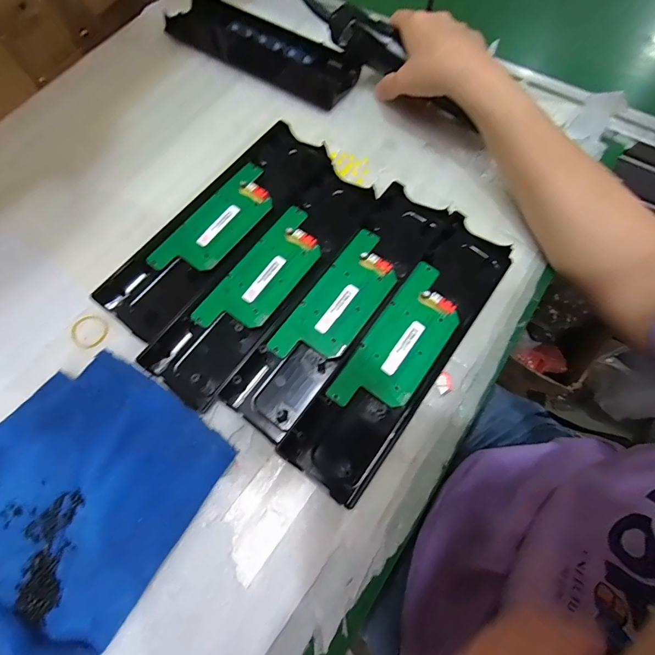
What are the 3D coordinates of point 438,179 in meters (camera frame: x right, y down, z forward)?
(0.110, -0.146, 0.365)

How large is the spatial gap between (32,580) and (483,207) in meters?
0.462

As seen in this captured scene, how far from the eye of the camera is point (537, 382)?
0.967m

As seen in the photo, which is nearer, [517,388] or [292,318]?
[292,318]

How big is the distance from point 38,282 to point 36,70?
2.701 ft

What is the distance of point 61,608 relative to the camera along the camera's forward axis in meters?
0.243

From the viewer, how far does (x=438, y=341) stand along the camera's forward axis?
0.296 metres

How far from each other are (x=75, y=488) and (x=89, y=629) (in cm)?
8.9

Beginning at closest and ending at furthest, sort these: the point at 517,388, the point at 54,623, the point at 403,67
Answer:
the point at 54,623, the point at 403,67, the point at 517,388

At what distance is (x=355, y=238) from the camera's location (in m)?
0.332

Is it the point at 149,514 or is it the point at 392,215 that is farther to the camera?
the point at 392,215

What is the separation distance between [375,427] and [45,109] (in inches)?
19.70

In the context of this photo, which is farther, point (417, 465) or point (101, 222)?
point (101, 222)

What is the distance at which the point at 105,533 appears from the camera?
26.1 centimetres

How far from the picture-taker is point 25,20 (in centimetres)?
78.3

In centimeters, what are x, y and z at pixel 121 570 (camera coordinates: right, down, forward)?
(-14.1, 16.6, 25.3)

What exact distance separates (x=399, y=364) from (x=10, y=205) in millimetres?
420

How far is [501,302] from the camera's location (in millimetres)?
323

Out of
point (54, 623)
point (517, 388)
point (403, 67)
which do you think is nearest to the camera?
point (54, 623)

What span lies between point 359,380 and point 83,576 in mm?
231

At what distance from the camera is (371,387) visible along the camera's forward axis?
0.280m

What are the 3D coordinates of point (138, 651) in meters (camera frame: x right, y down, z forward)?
(-0.121, 0.209, 0.237)

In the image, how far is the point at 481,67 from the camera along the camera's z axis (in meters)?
0.303
